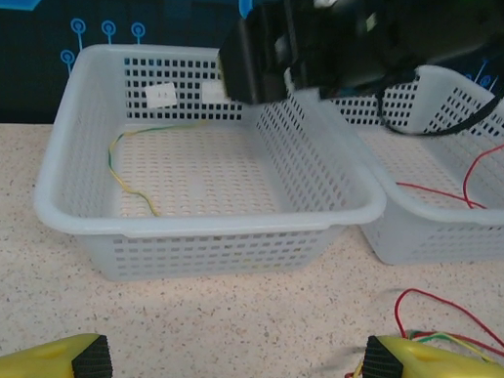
Operator: the white basket at column 254, row 189 broader than 7 in
Reply YES or NO.
Robot: YES
Operator: Work out how far the white basket at column 254, row 189 is from the camera's viewpoint. Use inches.
Robot: 17.9
